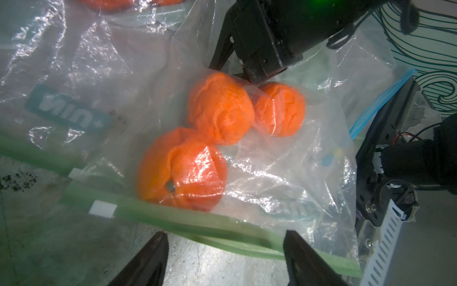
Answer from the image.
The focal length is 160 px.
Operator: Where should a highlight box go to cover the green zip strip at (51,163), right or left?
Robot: left
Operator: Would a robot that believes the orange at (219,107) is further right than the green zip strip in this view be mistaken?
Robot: no
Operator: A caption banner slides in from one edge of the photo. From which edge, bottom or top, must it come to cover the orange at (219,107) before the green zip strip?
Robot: top
